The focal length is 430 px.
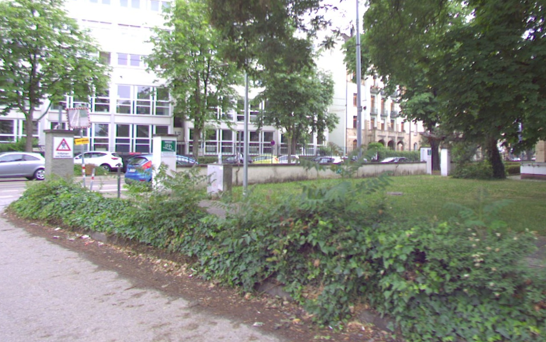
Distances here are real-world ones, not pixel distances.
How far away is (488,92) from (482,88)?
174mm

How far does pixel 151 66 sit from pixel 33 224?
3380cm

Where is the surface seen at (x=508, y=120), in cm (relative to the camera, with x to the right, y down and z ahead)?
(588, -123, 1033)

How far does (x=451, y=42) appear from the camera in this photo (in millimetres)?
11257

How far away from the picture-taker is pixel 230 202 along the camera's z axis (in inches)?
460

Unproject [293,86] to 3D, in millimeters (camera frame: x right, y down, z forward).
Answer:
(1109, -4312, 22498)

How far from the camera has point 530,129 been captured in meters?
9.94

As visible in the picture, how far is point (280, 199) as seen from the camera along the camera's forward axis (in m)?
11.5

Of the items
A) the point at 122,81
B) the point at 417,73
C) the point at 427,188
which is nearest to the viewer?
the point at 417,73

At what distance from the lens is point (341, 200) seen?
1110 centimetres

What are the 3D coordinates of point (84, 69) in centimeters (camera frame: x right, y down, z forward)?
(-1194, -627, 2832)

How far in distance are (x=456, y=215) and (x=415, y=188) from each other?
299 inches

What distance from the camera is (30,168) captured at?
23314 mm

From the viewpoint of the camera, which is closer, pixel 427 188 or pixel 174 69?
pixel 427 188

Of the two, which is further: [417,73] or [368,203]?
[417,73]

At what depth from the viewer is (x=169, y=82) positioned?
4016 centimetres

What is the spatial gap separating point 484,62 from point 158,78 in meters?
34.3

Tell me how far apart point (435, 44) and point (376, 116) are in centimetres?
5906

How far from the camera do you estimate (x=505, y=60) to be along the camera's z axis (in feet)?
34.5

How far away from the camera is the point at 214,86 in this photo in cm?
3998

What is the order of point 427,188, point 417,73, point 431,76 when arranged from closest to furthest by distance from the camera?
1. point 417,73
2. point 431,76
3. point 427,188

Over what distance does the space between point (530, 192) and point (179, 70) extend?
2826 cm

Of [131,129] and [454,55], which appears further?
[131,129]
